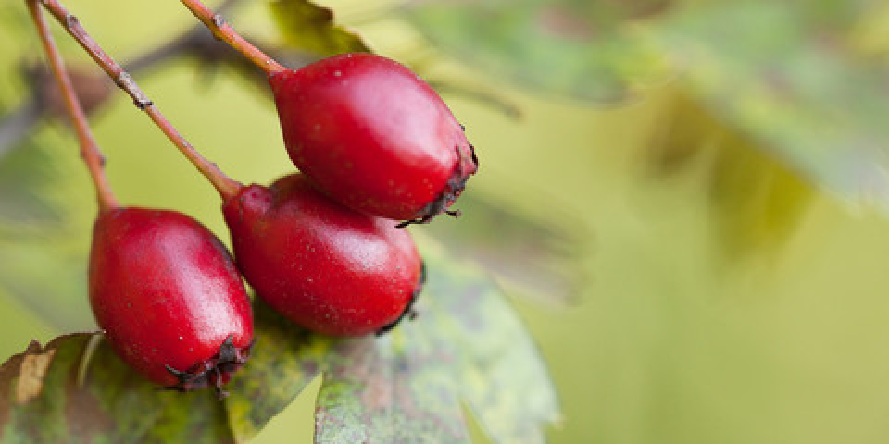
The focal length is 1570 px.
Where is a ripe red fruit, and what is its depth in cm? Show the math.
Pixel: (373, 135)
Edges: (271, 74), (462, 189)
Span in the image = √((462 - 271)² + (189 - 74)²) = 223 px
Actual span ≈ 1.2 cm
Depth = focal length × actual span / span in the image = 1570 × 1.2 / 223 = 8.4 cm
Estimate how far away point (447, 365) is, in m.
0.111
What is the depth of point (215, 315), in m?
0.089
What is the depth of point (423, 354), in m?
0.109
